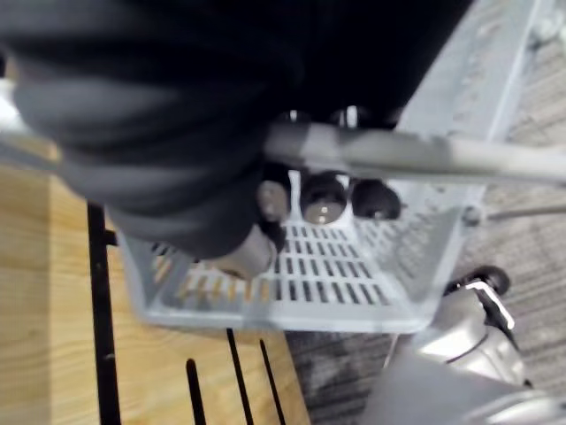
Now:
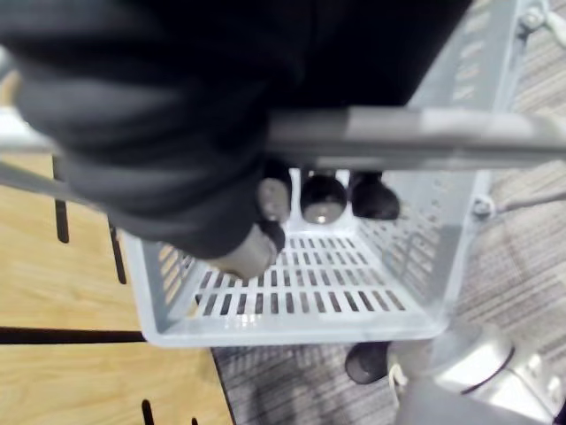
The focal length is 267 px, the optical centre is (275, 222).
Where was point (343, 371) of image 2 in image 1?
hidden
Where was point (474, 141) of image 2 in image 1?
moved
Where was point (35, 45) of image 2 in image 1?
on the gripper
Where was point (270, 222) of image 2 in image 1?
on the gripper
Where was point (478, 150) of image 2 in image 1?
moved
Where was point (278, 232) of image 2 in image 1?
on the gripper
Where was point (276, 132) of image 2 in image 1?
on the gripper
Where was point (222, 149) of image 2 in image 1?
on the gripper
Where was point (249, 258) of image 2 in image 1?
on the gripper
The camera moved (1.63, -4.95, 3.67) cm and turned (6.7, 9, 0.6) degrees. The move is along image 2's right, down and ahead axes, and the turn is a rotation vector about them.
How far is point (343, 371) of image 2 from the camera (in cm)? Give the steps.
Match in image 1: hidden, so can't triangulate
Estimated depth ≈ 53.2 cm
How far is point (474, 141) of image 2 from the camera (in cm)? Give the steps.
Match in image 1: it moved, so can't triangulate
Estimated depth ≈ 7.1 cm
